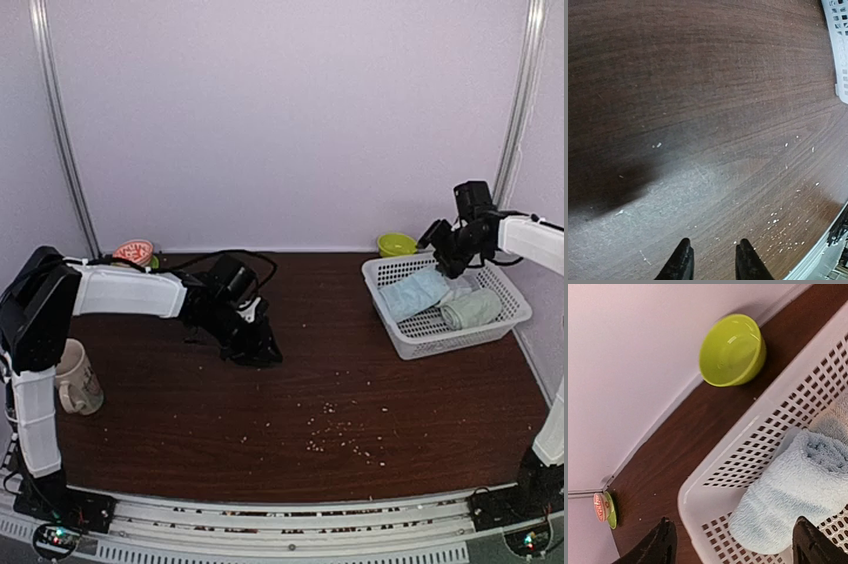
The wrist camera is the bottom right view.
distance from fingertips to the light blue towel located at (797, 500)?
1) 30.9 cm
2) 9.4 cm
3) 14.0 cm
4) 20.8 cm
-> 2
